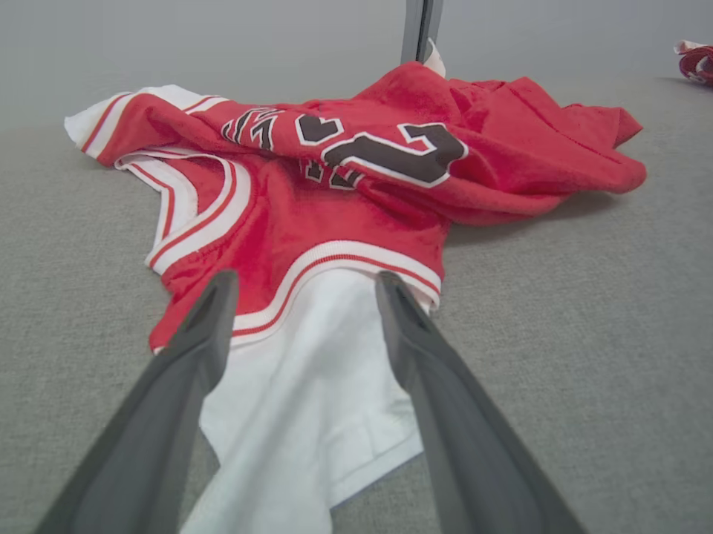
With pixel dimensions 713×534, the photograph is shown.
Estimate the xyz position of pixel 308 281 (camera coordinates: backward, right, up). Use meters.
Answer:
(-0.157, -0.021, -0.006)

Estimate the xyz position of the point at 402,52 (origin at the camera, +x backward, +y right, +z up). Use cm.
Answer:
(-66.4, 8.5, 39.6)

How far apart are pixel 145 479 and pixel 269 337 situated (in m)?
0.110

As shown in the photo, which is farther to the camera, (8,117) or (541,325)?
(8,117)

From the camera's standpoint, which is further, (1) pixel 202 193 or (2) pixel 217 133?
(2) pixel 217 133

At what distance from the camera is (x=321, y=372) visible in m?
0.144

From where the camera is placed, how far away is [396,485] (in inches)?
5.43

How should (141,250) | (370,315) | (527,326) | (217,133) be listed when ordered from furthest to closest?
1. (217,133)
2. (141,250)
3. (527,326)
4. (370,315)

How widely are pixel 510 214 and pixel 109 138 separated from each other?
285mm

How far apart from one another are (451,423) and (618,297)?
17.8cm

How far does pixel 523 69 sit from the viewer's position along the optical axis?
2.402ft

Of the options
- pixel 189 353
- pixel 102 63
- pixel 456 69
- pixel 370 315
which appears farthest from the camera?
pixel 456 69

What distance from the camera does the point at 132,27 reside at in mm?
547

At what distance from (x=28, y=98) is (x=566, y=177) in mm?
848

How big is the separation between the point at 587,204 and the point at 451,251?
10.6 centimetres

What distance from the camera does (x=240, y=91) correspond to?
0.652 metres

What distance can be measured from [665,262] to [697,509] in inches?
5.08

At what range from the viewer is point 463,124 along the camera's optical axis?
26.9cm

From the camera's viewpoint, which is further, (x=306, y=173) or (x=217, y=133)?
(x=217, y=133)

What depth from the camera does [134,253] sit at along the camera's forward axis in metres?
0.203

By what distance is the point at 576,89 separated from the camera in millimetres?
414

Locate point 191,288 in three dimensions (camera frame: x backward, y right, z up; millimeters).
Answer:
(-177, -83, -11)

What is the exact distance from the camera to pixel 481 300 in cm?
19.2
